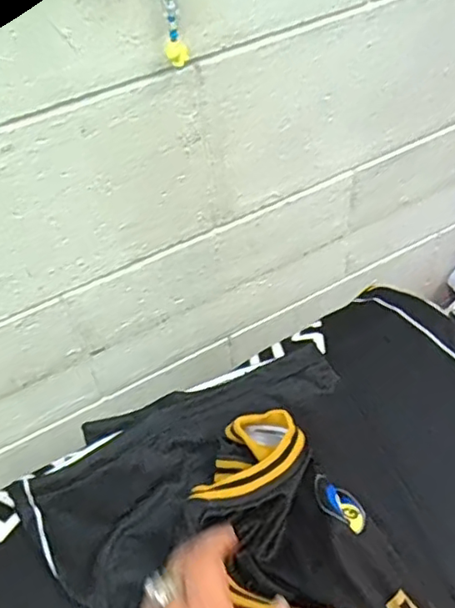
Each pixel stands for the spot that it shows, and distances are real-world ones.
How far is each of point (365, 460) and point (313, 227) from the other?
358 mm

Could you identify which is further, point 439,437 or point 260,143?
point 260,143

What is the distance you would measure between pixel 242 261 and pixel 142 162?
9.00 inches

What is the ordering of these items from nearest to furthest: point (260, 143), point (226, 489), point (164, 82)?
point (226, 489) < point (164, 82) < point (260, 143)

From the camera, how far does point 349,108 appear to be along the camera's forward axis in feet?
2.272

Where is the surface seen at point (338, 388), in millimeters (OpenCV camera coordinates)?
(111, 84, 593)

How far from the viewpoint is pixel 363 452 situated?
54.8 cm

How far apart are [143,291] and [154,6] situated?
32.5cm

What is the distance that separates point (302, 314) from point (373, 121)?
32.9cm

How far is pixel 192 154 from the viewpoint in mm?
621

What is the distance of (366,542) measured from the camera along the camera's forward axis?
1.533 ft

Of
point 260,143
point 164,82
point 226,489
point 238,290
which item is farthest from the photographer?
point 238,290

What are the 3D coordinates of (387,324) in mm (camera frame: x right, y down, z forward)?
(177, 23, 654)

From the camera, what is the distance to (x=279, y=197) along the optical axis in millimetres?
730

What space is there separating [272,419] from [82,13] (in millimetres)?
386

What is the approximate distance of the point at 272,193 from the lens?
0.720m

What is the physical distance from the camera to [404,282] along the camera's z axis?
1.046 meters

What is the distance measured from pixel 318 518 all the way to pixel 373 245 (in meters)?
0.512

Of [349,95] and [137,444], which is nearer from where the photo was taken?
[137,444]

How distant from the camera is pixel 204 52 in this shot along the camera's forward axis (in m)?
0.551

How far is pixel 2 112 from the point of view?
495 mm

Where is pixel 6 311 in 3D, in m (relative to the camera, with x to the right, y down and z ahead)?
(-0.238, 0.008, 0.631)

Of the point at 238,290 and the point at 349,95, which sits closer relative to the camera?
the point at 349,95
